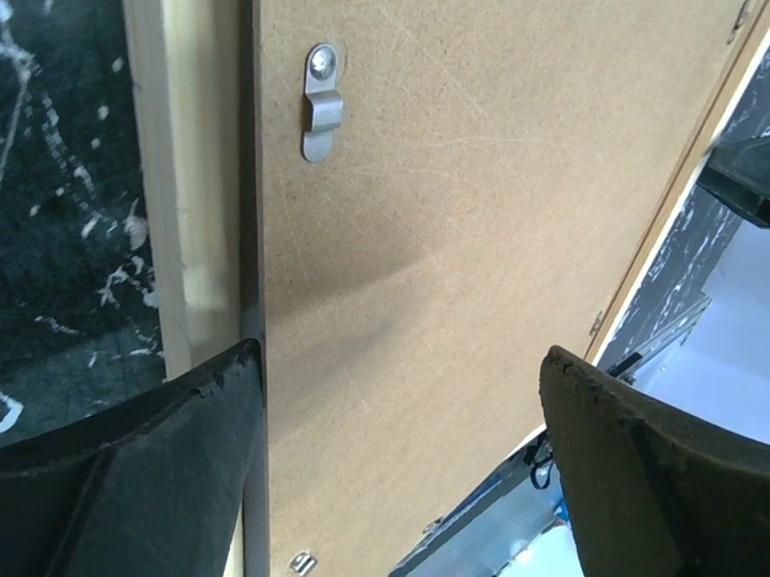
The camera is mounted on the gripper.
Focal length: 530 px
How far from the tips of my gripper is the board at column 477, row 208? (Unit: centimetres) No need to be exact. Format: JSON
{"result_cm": 8}
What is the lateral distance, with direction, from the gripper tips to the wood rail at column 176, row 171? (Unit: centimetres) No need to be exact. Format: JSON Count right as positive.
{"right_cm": -5}
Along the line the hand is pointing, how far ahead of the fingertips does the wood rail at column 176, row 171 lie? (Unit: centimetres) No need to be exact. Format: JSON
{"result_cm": 1}
